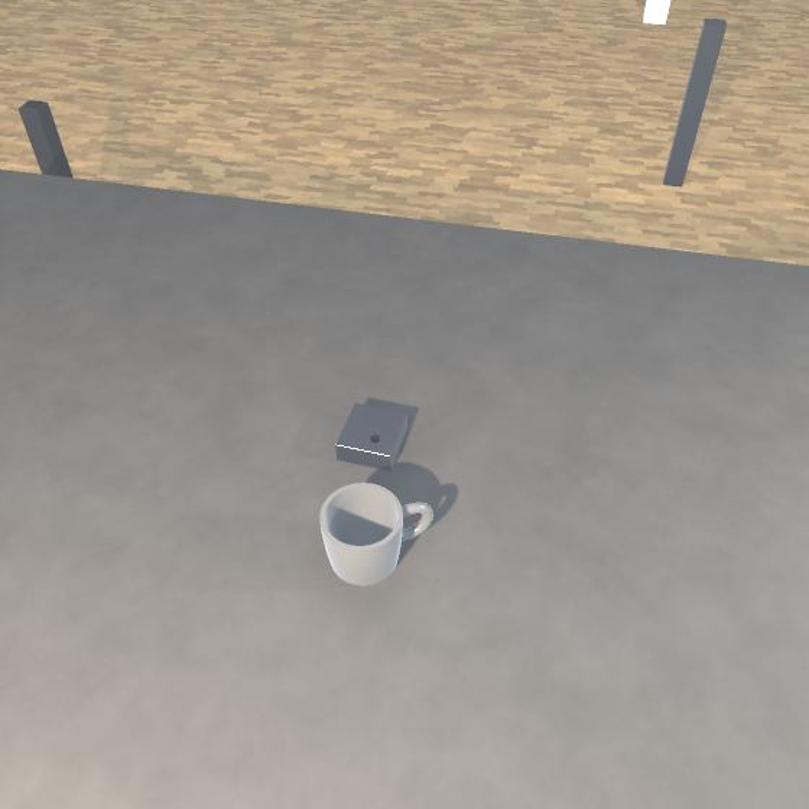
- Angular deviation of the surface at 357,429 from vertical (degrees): 90
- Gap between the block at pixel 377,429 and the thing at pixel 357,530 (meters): 0.07
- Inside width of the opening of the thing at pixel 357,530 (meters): 0.07
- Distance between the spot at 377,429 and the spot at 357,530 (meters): 0.12
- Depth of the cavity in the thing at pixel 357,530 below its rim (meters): 0.06
